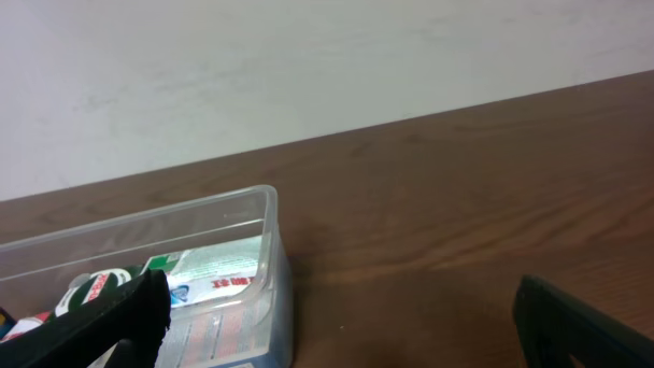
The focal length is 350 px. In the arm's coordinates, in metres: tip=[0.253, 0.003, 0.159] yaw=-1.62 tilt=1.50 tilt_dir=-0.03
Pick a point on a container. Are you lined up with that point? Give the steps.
Container: at (230, 331)
Going straight down, the gripper lands: below the image
Gap right in the image ≈ -0.109 m
Gap up in the image ≈ 0.092 m
Image right, in the arm's axes = (cos(yaw), sin(yaw)) = (cos(-1.62), sin(-1.62)) = (-0.049, -0.999)
Image up, in the arm's axes = (-sin(yaw), cos(yaw)) = (0.999, -0.049)
Move = gap right · image right + gap up · image up = -0.109 · (-0.049, -0.999) + 0.092 · (0.999, -0.049) = (0.097, 0.104) m
New position = tip + move = (0.253, 0.003) + (0.097, 0.104) = (0.350, 0.107) m
Distance to move = √(0.097² + 0.104²) = 0.142 m
Lined up (within 0.02 m)? 0.142 ≥ 0.02, so no
